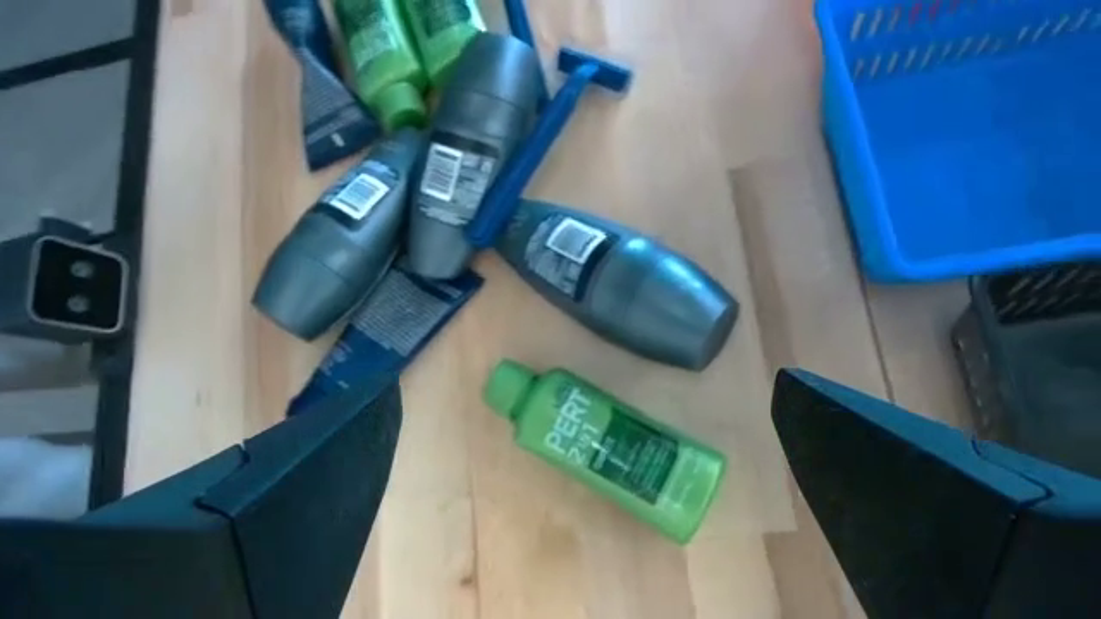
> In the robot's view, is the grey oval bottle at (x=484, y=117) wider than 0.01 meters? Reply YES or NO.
YES
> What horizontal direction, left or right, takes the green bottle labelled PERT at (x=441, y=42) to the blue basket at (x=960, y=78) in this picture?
Right
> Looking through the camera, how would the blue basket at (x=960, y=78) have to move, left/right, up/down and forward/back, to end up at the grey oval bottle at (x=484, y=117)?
Left: 0.208 meters, down: 0.017 meters and forward: 0.003 meters
